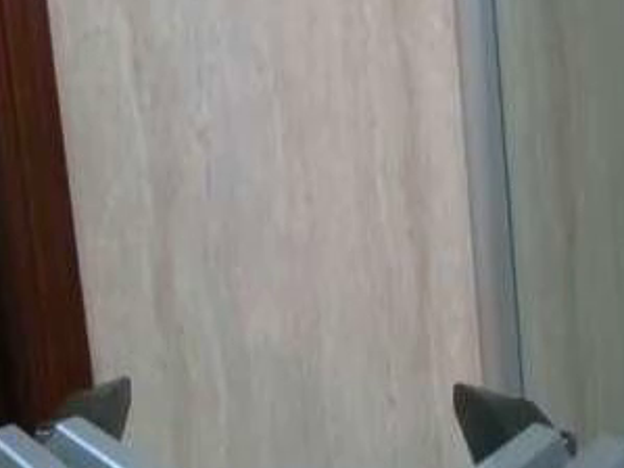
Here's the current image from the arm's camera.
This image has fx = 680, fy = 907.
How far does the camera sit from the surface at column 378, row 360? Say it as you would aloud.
eighty-six centimetres
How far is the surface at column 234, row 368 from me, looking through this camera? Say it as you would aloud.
seventy-seven centimetres
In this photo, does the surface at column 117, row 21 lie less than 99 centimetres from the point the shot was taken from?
yes
